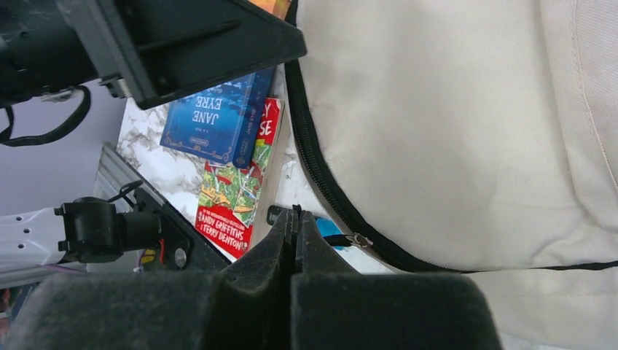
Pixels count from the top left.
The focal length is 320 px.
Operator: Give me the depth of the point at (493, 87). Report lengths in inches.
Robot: 9.7 inches.
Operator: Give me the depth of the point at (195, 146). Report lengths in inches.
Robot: 15.8 inches.
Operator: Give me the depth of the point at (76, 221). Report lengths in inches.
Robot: 16.6 inches.
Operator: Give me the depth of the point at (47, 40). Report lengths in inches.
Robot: 5.9 inches.
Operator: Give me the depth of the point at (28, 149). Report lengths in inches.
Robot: 23.6 inches.
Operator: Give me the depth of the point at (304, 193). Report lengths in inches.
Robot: 14.1 inches.
